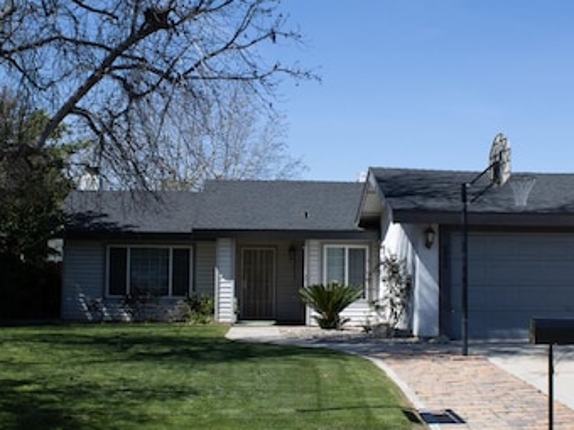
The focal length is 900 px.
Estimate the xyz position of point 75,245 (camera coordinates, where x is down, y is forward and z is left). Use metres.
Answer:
(0.86, 25.59, 6.00)

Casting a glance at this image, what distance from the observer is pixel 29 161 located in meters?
18.2

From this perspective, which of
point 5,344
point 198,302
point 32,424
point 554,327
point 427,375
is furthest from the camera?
point 198,302

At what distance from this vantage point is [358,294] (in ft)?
74.5

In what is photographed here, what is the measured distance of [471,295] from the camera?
1823 centimetres

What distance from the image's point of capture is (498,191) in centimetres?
1929

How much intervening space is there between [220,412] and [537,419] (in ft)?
12.1

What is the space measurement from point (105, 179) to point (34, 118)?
2080mm

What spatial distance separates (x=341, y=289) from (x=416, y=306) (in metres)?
3.32

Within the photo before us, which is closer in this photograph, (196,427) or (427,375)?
(196,427)

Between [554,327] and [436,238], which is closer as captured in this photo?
[554,327]

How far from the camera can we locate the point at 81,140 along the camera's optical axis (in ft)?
69.1

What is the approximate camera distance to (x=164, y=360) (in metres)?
14.4

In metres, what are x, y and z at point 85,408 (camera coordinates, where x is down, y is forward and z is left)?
(2.24, 10.50, 2.33)

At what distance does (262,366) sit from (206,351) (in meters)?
2.19

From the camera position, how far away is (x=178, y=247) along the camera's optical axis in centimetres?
2575

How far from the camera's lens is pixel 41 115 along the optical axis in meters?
17.4

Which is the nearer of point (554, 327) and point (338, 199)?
point (554, 327)

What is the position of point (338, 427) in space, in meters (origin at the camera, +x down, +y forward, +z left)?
(2.32, 9.86, -0.56)

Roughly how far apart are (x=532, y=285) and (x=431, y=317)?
7.33 feet

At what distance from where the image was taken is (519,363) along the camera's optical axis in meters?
14.5

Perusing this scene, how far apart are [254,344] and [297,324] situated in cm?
728

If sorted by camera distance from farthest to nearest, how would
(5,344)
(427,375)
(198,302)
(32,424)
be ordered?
(198,302)
(5,344)
(427,375)
(32,424)
